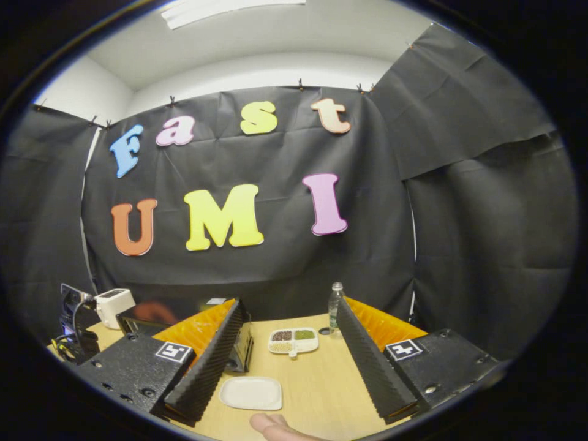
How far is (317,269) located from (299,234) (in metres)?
0.190

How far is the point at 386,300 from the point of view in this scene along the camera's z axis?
2.701 ft

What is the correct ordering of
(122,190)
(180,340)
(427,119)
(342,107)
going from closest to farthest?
(180,340) < (427,119) < (122,190) < (342,107)

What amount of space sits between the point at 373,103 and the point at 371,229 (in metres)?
0.923

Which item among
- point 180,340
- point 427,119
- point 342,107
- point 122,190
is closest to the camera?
point 180,340

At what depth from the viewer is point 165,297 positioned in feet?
2.356

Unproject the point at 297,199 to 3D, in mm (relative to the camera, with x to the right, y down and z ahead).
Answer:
(18, -103, 869)

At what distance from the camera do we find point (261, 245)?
82.6 cm

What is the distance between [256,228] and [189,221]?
0.317m

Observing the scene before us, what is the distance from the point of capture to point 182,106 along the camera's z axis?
0.879m

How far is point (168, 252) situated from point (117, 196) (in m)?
0.482

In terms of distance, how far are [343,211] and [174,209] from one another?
78.6 centimetres

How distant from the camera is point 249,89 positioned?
95.4cm

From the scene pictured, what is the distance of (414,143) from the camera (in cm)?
74.3

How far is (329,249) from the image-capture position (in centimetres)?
84.6

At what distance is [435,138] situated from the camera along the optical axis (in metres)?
0.601

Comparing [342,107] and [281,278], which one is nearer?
[281,278]

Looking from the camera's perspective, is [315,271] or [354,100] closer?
[315,271]

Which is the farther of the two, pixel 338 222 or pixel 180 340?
pixel 338 222

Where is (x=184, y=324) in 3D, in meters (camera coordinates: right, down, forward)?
(-0.068, 0.074, 0.093)

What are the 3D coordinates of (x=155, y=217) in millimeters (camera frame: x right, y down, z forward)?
(-667, -19, 779)

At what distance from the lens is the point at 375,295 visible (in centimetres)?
82.9

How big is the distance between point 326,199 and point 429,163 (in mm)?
521
